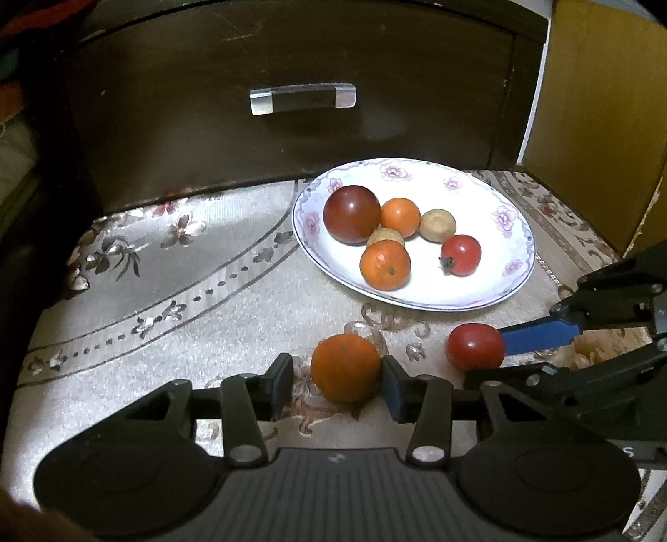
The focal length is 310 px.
**Tell me: the point at 341,443 or the point at 428,525, which is nearer the camera? Answer in a sentence.**
The point at 428,525 sits closer.

**Need depth of the point at 108,152 from the camera. Answer in a sentence.**
It's about 21.3 cm away.

**Distance of the point at 99,212 from the lens? Tell me briefly.**
Estimated at 25.1 cm.

**What's the depth of the point at 418,95 in this frame? Answer in a sentence.**
Its depth is about 24.9 cm.

**10 cm — is the point at 341,208 closer than that to the camera?**
No.

**Looking at this photo, what's the depth of the point at 261,403? Tell me briefly.**
9.9 cm.

